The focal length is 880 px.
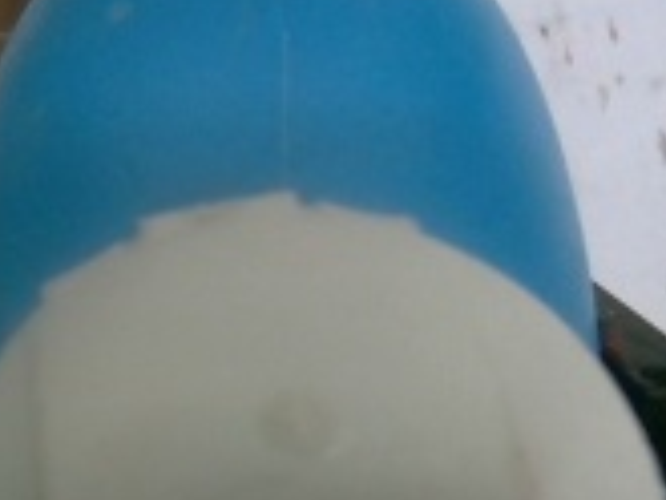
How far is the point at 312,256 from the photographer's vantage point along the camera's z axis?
0.234 ft

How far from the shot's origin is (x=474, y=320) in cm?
7.1

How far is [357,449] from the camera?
6.3cm

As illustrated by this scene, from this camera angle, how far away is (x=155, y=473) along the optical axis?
0.060m

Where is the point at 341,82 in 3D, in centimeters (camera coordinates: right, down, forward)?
(0.0, -1.5, 8.0)

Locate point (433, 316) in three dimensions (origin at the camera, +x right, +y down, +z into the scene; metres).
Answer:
(0.007, 0.005, 0.070)

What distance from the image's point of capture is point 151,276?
0.069m

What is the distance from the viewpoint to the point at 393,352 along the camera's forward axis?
0.219ft

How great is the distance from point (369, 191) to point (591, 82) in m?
0.402

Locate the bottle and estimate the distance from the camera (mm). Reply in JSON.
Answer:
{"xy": [264, 94], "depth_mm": 78}

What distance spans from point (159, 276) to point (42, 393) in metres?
0.013

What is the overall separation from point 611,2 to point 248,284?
16.84 inches

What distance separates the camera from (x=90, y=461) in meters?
0.060

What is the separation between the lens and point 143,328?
0.216 ft

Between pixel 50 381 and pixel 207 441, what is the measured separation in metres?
0.013
